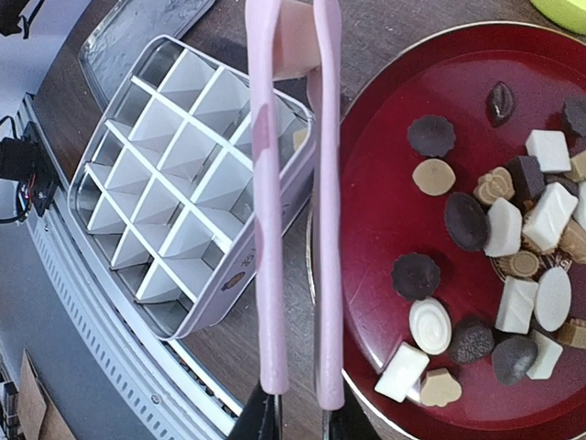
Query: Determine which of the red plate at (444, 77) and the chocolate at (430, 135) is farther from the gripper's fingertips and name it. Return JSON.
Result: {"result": "red plate"}
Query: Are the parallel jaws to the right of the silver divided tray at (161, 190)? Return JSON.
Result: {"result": true}
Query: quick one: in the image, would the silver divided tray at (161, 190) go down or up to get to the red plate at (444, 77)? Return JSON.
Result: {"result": "up"}
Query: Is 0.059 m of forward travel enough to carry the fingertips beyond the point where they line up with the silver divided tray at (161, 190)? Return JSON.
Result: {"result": false}
